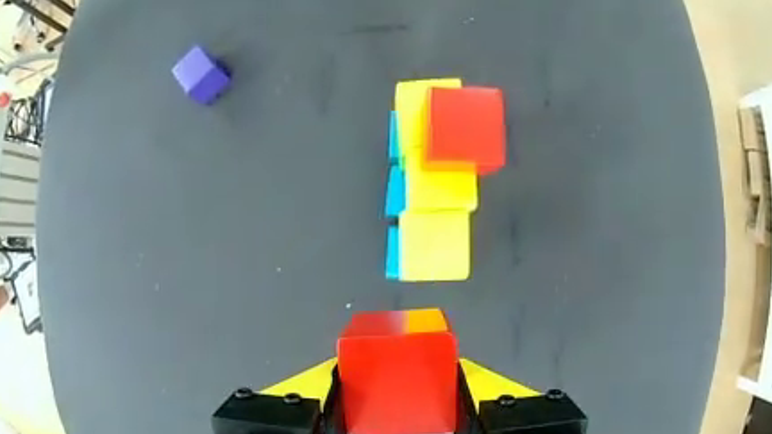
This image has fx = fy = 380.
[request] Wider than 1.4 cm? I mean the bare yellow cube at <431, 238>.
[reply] Yes.
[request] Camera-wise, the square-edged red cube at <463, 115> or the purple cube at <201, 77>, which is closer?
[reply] The square-edged red cube.
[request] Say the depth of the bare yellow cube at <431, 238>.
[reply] 0.164 m.
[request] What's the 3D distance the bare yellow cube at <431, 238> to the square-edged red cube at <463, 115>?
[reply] 0.055 m.
